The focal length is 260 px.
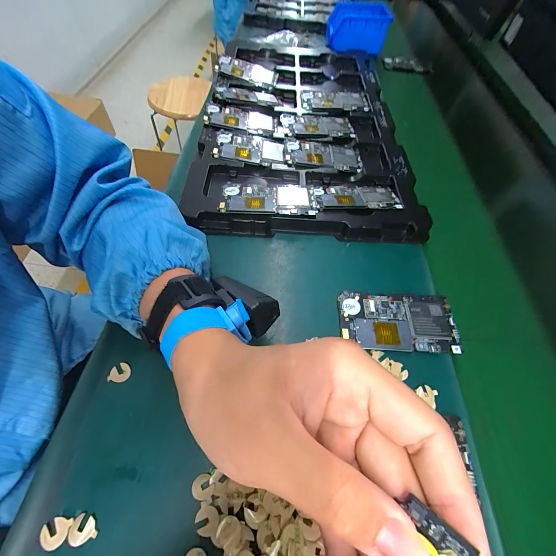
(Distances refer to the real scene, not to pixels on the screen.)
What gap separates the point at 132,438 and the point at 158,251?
16.0cm

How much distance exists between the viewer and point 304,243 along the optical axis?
1.136ft

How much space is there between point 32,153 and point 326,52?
2.201ft

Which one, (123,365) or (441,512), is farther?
(123,365)

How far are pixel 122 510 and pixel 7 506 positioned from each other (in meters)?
0.17

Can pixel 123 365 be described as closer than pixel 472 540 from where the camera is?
No

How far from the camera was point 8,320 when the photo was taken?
0.829 feet

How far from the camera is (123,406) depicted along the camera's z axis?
0.778ft

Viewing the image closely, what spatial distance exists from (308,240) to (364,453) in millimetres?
263

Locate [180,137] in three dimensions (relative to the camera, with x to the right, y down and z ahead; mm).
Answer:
(-465, -671, 1260)

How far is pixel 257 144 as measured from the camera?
16.87 inches

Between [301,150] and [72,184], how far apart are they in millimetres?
310

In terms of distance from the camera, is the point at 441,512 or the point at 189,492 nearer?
the point at 441,512

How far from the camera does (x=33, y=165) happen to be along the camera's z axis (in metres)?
0.21

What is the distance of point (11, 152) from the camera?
0.658ft

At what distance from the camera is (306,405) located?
11.5 cm

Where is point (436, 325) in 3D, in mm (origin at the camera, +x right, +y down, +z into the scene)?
(171, 51, 285)

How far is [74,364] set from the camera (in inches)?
13.86

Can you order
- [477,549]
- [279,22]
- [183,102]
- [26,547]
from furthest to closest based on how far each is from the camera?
[183,102] → [279,22] → [26,547] → [477,549]

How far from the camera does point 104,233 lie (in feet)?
0.78

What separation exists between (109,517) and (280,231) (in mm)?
312

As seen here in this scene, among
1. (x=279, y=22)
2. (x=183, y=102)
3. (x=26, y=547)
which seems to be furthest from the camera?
(x=183, y=102)

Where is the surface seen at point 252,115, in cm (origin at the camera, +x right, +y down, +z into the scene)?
(-4.4, -28.4, 46.1)
